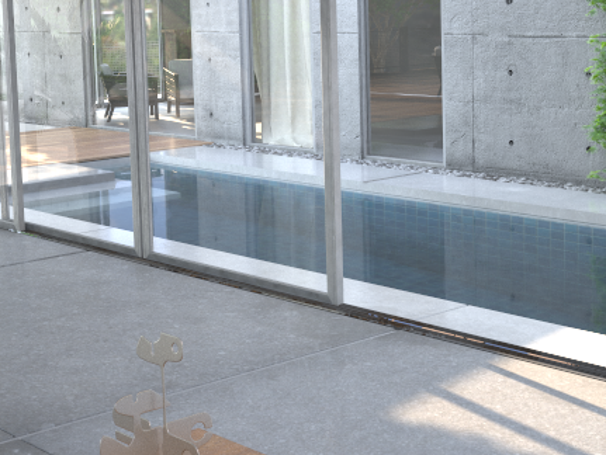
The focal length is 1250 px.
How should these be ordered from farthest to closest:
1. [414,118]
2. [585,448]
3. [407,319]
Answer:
[414,118] → [407,319] → [585,448]

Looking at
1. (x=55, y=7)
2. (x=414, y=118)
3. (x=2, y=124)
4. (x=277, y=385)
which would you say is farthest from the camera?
(x=414, y=118)

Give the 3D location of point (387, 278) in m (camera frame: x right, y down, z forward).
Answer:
(0.51, 0.31, 7.68)

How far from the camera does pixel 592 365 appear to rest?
5.62m

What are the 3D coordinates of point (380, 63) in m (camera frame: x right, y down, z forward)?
(0.75, -1.60, 12.12)

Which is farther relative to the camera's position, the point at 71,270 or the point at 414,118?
the point at 414,118

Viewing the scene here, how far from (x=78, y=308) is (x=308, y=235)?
1333 millimetres

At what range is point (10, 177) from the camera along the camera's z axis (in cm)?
915

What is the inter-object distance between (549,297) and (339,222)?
133cm

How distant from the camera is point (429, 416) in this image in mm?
5053

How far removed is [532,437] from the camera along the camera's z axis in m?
4.80

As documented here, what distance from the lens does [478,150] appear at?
37.0 ft

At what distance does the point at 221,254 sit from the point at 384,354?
1.87 m

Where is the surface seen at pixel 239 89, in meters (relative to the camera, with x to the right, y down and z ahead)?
(-0.37, -0.80, 7.15)

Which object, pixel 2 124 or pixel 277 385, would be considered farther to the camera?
pixel 2 124

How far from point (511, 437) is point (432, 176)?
6.55m

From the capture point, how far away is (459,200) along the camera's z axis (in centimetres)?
1022

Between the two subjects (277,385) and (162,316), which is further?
(162,316)

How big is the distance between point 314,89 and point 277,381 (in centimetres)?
182

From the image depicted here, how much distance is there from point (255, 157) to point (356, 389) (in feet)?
6.92

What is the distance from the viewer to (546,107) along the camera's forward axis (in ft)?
34.9

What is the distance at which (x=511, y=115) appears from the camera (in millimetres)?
10939

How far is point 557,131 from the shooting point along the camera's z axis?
10597 mm
